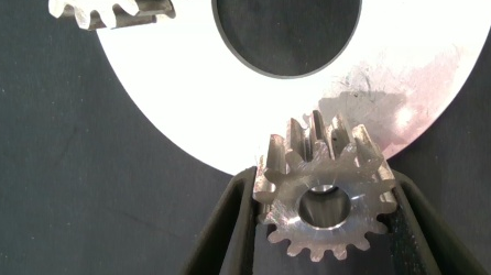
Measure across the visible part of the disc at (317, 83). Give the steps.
Actual span ≈ 12.7 cm
Edge pixels: (122, 83), (462, 83)
Apparent span = 462 - 122 = 340 px
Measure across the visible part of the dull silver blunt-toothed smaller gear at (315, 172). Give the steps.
Actual span ≈ 4.5 cm
Edge pixels: (294, 120), (346, 246)
Apparent span = sqrt((346 - 294)^2 + (246 - 120)^2) = 136 px
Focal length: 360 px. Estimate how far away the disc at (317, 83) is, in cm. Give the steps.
Depth = focal length * actual span / apparent span = 360 * 12.7 / 340 = 13.4 cm
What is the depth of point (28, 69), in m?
0.142
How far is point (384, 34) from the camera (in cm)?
12.4
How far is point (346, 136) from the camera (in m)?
0.106
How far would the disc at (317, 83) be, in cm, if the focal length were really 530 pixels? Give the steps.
Depth = focal length * actual span / apparent span = 530 * 12.7 / 340 = 19.8 cm
